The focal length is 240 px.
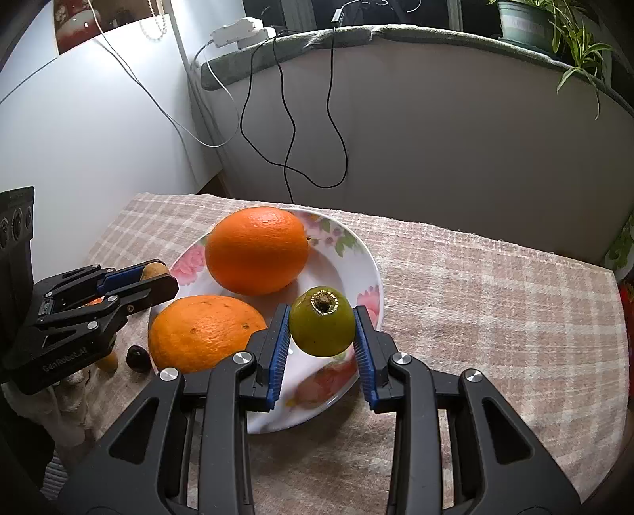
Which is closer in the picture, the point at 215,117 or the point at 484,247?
the point at 484,247

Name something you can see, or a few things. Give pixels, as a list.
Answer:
- white wall (79, 131)

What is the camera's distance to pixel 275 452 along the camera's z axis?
0.369ft

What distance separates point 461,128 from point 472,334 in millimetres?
383

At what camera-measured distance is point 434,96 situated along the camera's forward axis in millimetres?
330

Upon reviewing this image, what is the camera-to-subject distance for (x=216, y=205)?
0.995ft

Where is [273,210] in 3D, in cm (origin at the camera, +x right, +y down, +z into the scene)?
(-3.1, -2.7, 16.4)

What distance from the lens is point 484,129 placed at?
12.98 inches

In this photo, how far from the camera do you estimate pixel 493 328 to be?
0.14 meters

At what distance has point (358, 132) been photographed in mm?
447

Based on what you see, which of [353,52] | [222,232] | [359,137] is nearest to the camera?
[222,232]

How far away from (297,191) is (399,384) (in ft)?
1.97

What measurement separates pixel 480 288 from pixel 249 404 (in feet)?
0.60

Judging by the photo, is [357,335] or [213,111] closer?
[357,335]

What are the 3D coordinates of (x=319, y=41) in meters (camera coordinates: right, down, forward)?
(0.003, -0.369, 0.315)

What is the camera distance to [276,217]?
159 millimetres

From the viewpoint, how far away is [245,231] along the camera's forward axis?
15.0 cm

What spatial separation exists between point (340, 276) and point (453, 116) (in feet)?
1.25
